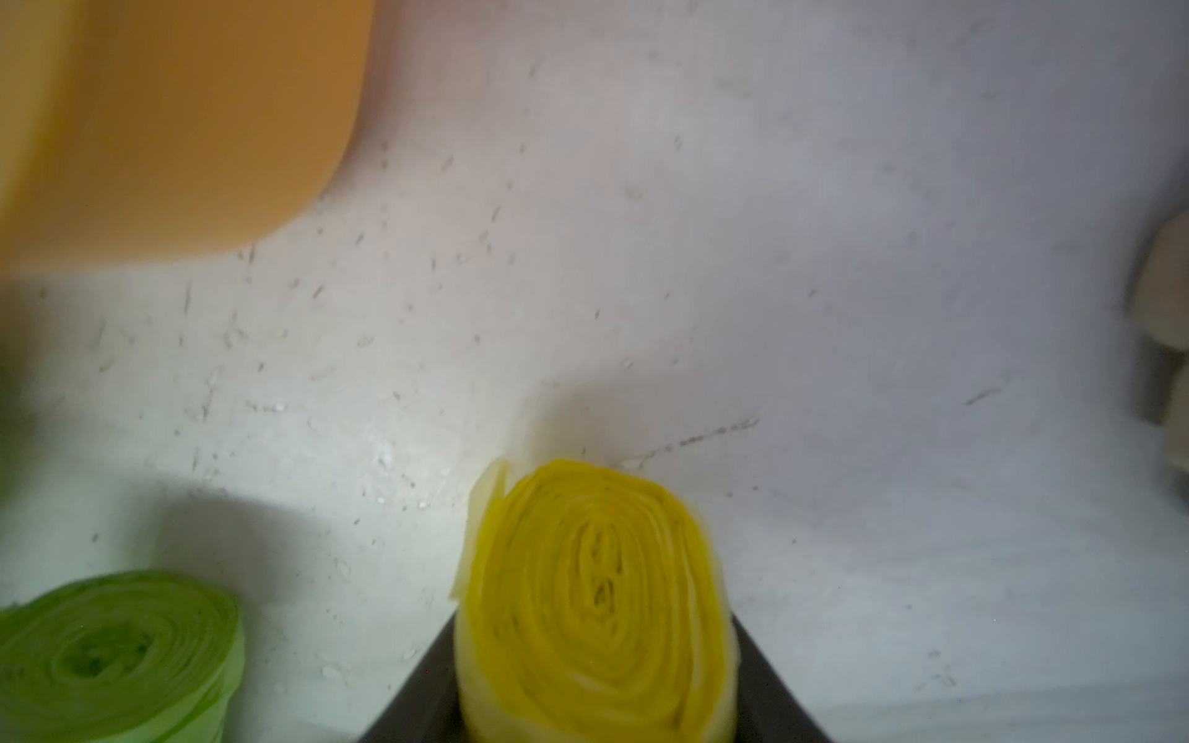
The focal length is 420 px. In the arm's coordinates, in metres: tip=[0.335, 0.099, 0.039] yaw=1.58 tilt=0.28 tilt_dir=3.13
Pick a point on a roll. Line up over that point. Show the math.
Roll: at (121, 654)
Where the gripper would land: (589, 533)
Offset right in the picture ≈ -0.117 m
Offset up in the picture ≈ -0.019 m
Picture right, in the arm's axes = (cos(yaw), sin(yaw)) = (cos(1.58), sin(1.58)) = (-0.009, 1.000)
Picture up, in the arm's axes = (-sin(yaw), cos(yaw)) = (-1.000, -0.009)
Move = offset right × picture right + offset up × picture up = -0.117 × (-0.009, 1.000) + (-0.019) × (-1.000, -0.009) = (0.020, -0.117) m
Goal = tip + move = (0.335, 0.099) + (0.020, -0.117) = (0.355, -0.018) m
Distance to move = √(0.020² + (-0.117)²) = 0.119 m
Already lined up (within 0.02 m)? 0.119 ≥ 0.02, so no
